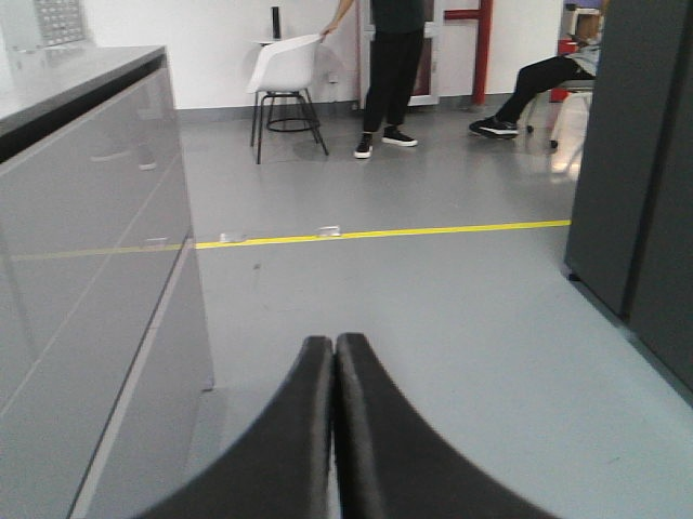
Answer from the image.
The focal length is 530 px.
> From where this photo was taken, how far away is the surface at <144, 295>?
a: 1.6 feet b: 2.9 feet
b
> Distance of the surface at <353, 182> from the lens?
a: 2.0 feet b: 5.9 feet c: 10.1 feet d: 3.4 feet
c
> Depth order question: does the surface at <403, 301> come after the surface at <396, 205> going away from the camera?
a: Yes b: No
b
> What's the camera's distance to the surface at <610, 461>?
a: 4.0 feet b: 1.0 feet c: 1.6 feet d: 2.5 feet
a
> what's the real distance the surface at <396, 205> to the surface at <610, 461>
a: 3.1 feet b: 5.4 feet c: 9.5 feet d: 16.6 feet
b
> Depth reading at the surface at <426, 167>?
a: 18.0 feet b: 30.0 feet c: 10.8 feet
c
